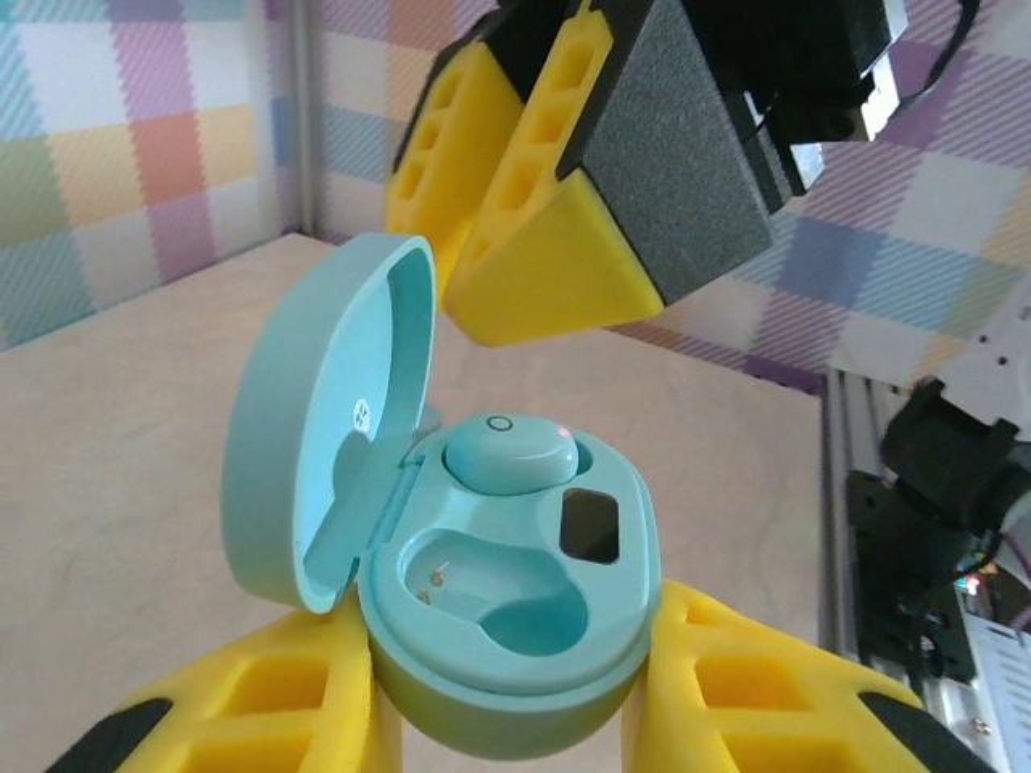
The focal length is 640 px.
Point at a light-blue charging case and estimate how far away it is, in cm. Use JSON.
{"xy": [509, 607], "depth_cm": 8.2}
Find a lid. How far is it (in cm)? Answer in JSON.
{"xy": [345, 454], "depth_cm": 9.4}
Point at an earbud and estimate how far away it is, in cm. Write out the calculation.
Location: (503, 454)
Endpoints: (445, 454), (577, 454)
Size in the image = 577 - 445 = 132 px
Real size ≈ 2.1 cm
Distance = focal length × real size / size in the image = 640 × 2.1 / 132 = 10.2 cm
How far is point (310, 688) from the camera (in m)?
0.069
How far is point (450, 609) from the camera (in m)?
0.079
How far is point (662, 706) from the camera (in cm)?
6.1
